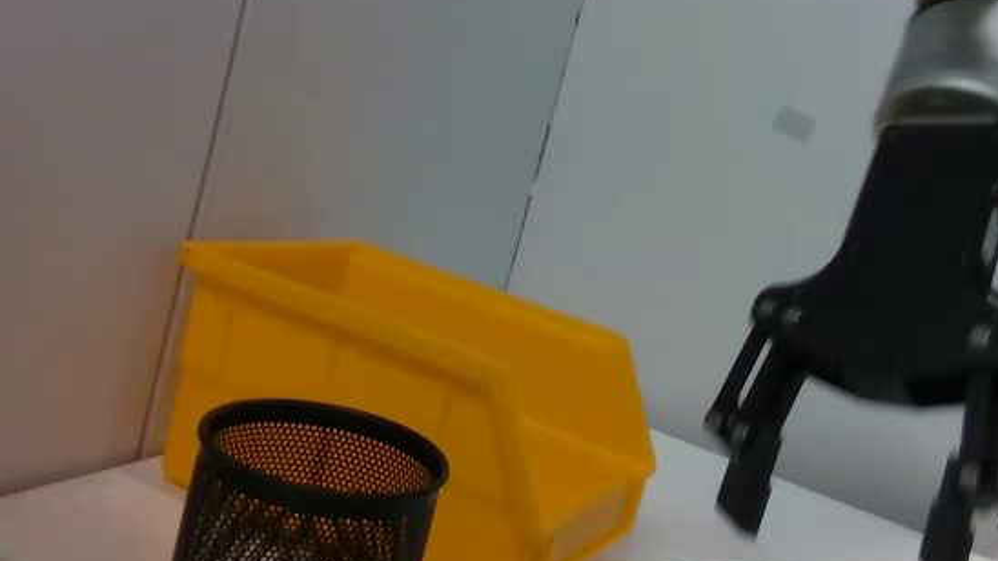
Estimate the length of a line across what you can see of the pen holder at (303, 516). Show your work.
Physical size ≈ 7.4 cm
Edge pixels: (185, 512), (421, 560)
Apparent size = √((421 - 185)² + (560 - 512)²) = 241 px
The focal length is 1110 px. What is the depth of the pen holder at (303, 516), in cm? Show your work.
Distance from the camera = focal length × physical size / apparent size = 1110 × 7.4 / 241 = 34.1 cm
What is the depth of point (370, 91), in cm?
67.1
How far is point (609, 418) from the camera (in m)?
0.581
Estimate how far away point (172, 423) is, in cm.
54.5
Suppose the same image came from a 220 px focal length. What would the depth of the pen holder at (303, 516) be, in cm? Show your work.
Distance from the camera = focal length × physical size / apparent size = 220 × 7.4 / 241 = 6.8 cm
